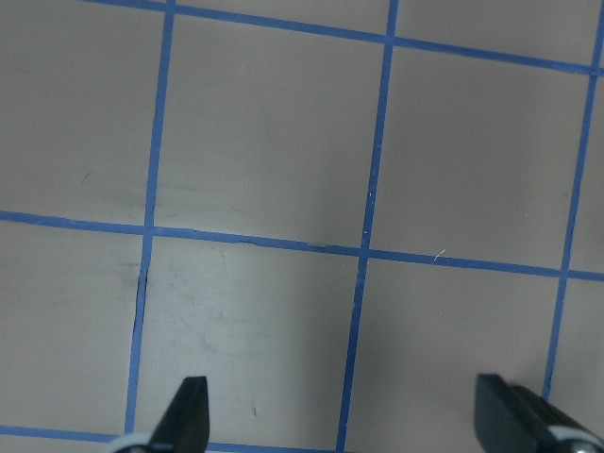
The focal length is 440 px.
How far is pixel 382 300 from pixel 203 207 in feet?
0.75

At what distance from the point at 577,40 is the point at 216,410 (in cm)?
59.2

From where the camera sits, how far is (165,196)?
0.48 m

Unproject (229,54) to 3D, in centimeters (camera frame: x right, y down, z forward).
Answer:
(-8.3, -18.7, 47.4)

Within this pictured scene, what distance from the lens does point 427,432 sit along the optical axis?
51.5cm

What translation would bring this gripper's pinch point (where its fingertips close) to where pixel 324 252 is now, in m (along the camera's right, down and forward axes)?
(0.008, -0.028, 0.334)

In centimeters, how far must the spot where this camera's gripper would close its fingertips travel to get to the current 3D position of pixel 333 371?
36.0

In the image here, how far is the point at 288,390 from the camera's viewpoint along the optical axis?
50.0 centimetres

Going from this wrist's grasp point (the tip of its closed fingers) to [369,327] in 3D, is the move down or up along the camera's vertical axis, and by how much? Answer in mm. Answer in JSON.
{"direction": "down", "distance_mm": 58}

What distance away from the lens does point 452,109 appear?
1.623 feet

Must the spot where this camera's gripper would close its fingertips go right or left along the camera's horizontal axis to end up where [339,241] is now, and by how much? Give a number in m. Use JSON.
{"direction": "right", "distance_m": 0.025}

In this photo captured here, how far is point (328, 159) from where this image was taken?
488 millimetres

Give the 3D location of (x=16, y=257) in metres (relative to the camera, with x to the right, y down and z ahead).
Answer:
(-0.314, 0.034, 0.471)

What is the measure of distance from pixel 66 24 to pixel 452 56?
1.380 ft

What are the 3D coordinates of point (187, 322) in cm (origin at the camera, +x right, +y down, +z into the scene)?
(-13.3, 10.8, 48.8)

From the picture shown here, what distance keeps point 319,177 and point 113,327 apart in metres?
0.28

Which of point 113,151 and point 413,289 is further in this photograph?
point 413,289

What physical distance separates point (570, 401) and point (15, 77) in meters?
0.73

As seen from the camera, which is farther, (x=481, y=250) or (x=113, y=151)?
(x=481, y=250)

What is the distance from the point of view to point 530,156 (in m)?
0.50

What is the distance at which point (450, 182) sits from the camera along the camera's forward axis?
50.0 centimetres

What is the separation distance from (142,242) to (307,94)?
0.24m

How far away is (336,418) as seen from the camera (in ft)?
1.66

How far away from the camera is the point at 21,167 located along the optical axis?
0.47 meters
